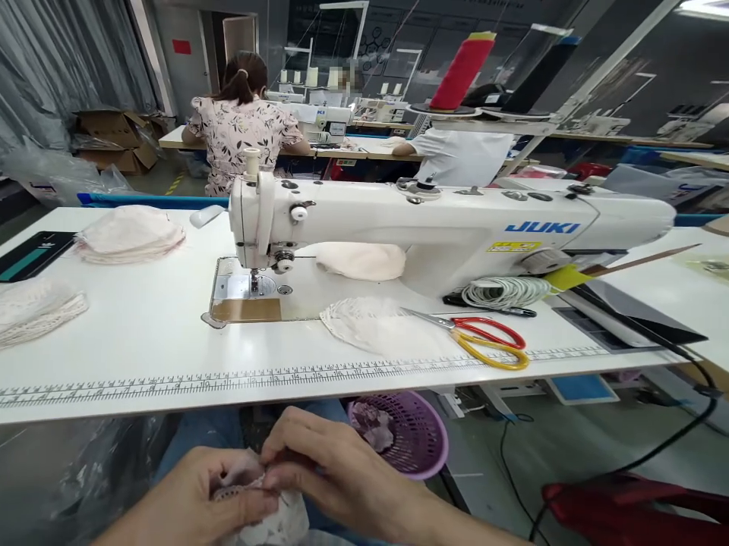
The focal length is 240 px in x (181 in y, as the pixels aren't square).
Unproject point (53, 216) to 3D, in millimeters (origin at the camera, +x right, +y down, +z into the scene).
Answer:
(-638, -160, 318)

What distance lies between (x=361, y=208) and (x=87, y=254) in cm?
44.3

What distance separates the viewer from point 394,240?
0.320m

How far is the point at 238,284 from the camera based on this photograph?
346mm

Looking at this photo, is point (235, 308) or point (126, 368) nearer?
point (126, 368)

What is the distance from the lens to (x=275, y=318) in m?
0.323

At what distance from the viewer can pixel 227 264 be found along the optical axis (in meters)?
0.375

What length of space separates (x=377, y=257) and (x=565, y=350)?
0.317 metres

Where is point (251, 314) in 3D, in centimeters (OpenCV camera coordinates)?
(-15.9, 8.2, 31.2)

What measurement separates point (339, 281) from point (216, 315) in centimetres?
21.8

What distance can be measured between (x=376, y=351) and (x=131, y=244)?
0.434 m

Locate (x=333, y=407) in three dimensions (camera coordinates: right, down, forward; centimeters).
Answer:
(-5.9, 33.0, 44.7)

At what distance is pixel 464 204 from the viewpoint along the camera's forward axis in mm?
303

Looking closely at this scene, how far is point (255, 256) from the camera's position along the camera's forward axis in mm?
271

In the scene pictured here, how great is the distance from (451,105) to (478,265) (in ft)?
1.210

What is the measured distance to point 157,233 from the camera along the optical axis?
314mm

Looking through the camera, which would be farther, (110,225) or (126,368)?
(110,225)

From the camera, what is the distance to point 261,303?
0.335 m

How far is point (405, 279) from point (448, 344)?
0.495 ft

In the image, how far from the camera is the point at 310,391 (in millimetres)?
262
